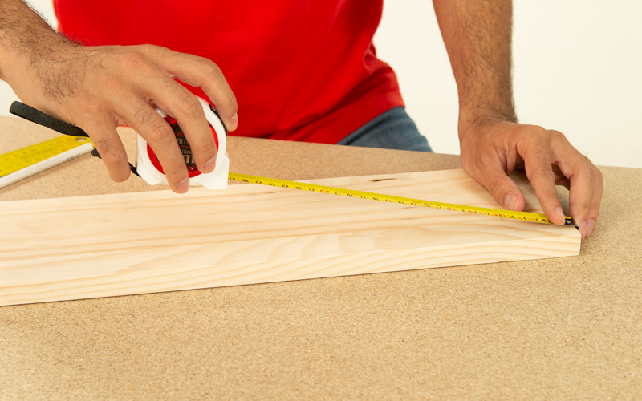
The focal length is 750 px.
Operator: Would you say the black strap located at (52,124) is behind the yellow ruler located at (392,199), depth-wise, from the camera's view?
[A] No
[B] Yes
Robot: [A] No
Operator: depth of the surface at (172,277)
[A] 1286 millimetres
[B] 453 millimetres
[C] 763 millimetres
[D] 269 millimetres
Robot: [C] 763 millimetres
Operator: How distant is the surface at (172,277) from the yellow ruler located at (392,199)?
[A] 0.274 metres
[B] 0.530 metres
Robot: [A] 0.274 metres
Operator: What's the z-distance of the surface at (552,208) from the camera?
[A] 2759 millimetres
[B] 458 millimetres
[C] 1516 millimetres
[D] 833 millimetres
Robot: [D] 833 millimetres
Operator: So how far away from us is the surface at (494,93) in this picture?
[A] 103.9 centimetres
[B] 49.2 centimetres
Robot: [A] 103.9 centimetres
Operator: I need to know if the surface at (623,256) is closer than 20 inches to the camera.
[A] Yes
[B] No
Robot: [B] No
